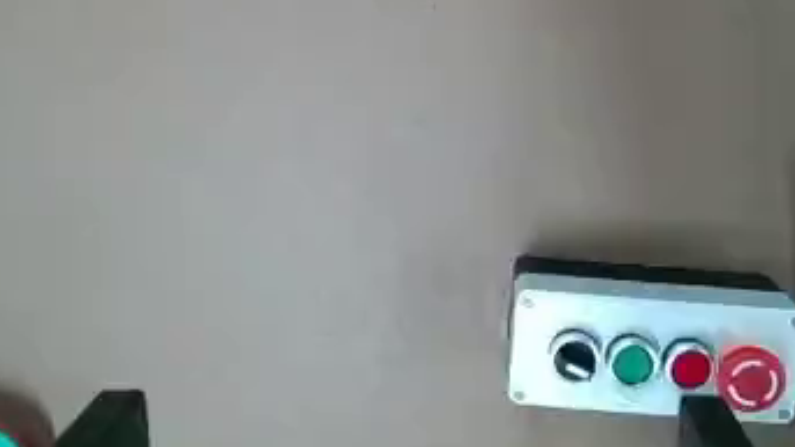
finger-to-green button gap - 15.2 inches
